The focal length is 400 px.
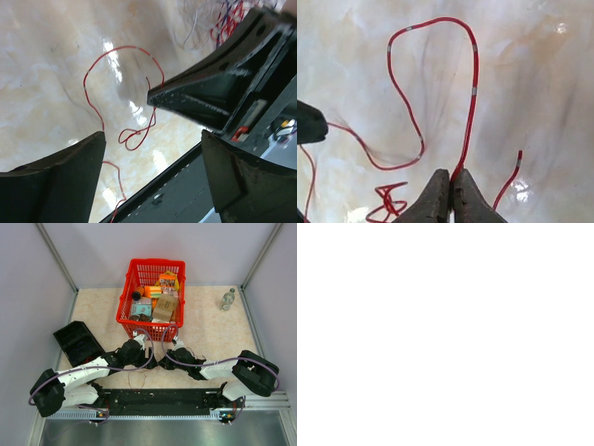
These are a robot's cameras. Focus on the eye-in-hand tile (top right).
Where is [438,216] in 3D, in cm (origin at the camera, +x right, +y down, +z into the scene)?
(-0.2, 2.6, 9.7)

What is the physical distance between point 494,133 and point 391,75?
7.7cm

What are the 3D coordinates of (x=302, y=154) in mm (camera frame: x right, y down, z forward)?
(-108, 33, 304)

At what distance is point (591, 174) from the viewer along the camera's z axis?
144mm

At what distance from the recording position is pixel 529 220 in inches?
6.47

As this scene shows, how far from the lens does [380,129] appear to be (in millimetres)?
234

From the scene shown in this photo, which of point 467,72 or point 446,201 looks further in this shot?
point 467,72

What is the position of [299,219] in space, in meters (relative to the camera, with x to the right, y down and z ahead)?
(-0.117, 0.087, 0.318)

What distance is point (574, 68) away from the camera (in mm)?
148

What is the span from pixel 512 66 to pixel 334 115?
146 mm

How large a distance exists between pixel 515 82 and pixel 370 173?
11.8 cm

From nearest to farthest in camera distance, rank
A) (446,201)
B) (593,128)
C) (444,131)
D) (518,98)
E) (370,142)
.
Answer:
(446,201) < (593,128) < (518,98) < (444,131) < (370,142)

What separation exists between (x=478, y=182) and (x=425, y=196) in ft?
0.247

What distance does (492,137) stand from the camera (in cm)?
17.6

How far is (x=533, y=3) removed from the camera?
15.9cm

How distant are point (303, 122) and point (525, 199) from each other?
100mm

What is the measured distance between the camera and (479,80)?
0.180 m

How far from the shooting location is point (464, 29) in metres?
0.185

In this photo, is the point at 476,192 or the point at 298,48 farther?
the point at 298,48

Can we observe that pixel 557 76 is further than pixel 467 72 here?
No

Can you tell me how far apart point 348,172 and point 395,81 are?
76mm

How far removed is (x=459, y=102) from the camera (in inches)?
7.45

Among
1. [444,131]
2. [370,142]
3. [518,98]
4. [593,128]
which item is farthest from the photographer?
[370,142]
